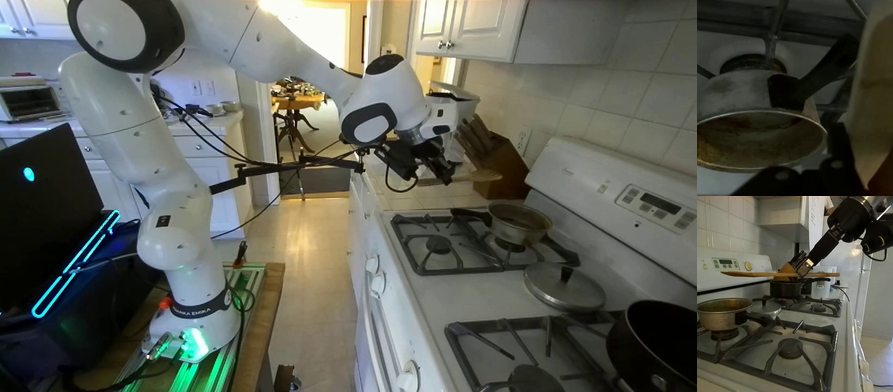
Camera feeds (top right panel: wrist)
Operator: From this vantage point, how far off is the brass pot near <735, 95>, in meters?
Robot: 0.367 metres
Operator: From this vantage point, how far off is the point at <780, 141>, in meters?
Robot: 0.482 metres
Operator: From this vantage point, how far off is the point at <755, 128>, in meters?
Robot: 0.488 metres
Operator: From this vantage point, how far off is the point at <871, 106>, in meters?
Robot: 0.129 metres
Operator: From this vantage point, how far off is the point at <730, 58>, in meters?
Robot: 0.419 metres
Operator: From this vantage point, how far off is the point at <850, 82>, in meters?
Robot: 0.444 metres
